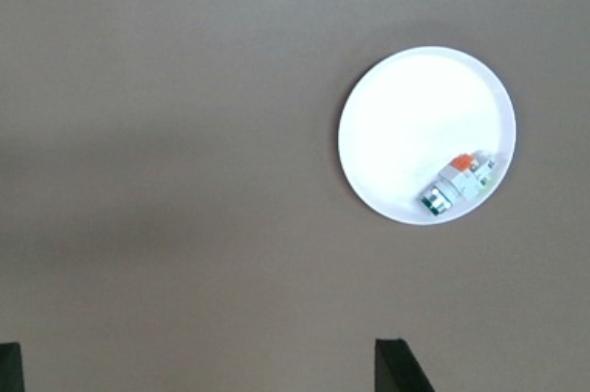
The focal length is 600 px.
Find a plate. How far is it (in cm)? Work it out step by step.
Pixel: (406, 110)
Edges: (337, 135), (516, 135)
Size in pixels = 516 − 337 = 179 px
Real size ≈ 18.8 cm
Depth = focal length × real size / size in pixels = 600 × 18.8 / 179 = 63.0 cm
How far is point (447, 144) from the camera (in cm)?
62.7
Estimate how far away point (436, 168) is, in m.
0.63
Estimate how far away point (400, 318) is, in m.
0.66
